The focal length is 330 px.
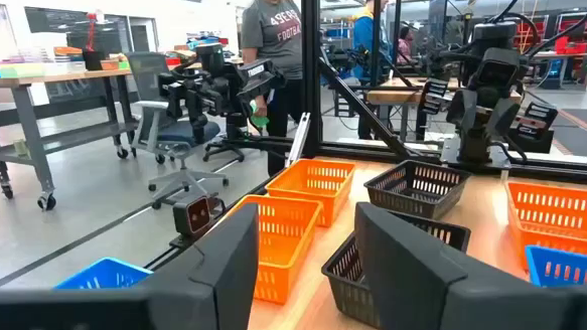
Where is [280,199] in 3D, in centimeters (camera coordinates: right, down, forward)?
(-1.9, 5.0, 46.7)

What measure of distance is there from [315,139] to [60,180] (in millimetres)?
2861

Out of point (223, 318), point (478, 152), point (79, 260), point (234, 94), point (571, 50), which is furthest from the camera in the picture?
point (571, 50)

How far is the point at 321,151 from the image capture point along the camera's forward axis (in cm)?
83.5

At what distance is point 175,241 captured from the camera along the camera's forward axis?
45.2cm

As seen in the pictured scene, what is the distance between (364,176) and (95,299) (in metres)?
0.678

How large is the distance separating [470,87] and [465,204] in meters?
0.194

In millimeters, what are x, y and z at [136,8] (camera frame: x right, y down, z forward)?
(-1810, -1804, 3670)

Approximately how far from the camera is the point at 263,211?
1.572 ft

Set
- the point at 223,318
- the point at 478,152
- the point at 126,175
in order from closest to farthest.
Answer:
1. the point at 223,318
2. the point at 478,152
3. the point at 126,175

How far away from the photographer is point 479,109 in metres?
0.530

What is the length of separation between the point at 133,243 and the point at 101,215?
1.663 feet

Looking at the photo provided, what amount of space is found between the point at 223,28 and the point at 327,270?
461.9cm

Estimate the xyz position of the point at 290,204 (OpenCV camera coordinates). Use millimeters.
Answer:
(-5, 56, 465)

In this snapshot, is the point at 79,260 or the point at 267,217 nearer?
the point at 267,217

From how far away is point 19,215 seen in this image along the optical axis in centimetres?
215.4

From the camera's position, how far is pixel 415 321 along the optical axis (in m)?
0.073

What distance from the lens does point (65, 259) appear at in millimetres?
1708

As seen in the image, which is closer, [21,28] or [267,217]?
[267,217]

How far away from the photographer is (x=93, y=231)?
76.61 inches

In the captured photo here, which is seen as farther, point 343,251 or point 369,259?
point 343,251

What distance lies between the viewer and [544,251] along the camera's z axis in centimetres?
32.9

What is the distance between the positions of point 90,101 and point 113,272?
3521 mm
